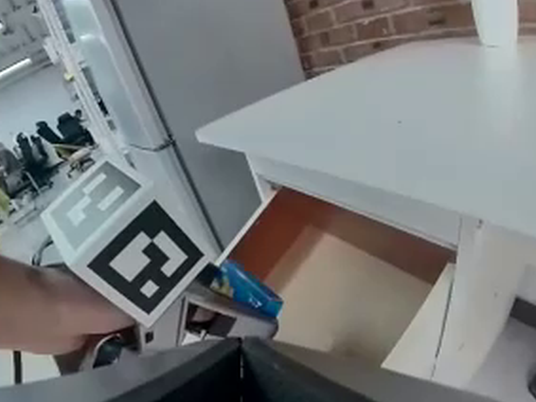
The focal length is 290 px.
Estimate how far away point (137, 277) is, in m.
0.169
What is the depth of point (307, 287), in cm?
43.5
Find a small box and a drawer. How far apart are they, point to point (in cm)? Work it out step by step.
Small box: at (112, 228), depth ≈ 15.7 cm
Drawer: at (351, 279), depth ≈ 39.4 cm
Difference in the image plane ≈ 25.0 cm
Depth difference = 39.4 - 15.7 = 23.7 cm
Total distance = √(difference in the image plane² + depth difference²) = √(25.0² + 23.7²) = 34.4 cm
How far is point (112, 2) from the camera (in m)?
0.547
